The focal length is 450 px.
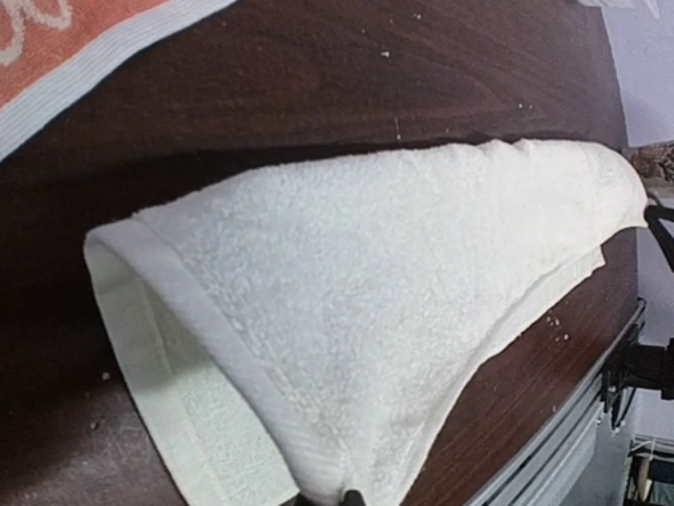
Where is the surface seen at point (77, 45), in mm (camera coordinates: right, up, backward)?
(-80, 66, -114)

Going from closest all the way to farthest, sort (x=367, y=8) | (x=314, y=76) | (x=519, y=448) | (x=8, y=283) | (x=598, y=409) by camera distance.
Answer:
(x=8, y=283) → (x=314, y=76) → (x=367, y=8) → (x=519, y=448) → (x=598, y=409)

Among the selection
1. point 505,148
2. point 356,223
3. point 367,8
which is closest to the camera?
point 356,223

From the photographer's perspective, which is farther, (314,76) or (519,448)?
(519,448)

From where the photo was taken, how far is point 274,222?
0.13 meters

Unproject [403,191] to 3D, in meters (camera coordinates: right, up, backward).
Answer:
(0.028, 0.026, -0.185)

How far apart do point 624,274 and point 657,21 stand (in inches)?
17.90

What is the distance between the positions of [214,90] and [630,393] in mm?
711

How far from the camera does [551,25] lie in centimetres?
39.7

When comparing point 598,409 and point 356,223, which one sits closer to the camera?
point 356,223

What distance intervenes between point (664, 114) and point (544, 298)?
0.56 meters

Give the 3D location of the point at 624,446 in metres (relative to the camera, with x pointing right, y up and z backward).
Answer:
(0.512, -0.333, -0.628)

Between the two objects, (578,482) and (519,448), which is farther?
(578,482)

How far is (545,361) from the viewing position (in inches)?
13.75

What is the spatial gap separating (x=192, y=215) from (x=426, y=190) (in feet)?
0.38

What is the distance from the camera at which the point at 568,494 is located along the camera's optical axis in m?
0.42

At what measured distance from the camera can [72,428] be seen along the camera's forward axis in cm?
11.7

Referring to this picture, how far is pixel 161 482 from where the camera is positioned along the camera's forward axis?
0.443ft

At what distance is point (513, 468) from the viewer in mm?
315

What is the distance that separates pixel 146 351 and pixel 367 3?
196 mm

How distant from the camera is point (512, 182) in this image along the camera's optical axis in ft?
0.83

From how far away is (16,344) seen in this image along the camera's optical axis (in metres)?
0.11

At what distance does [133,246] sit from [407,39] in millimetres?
197
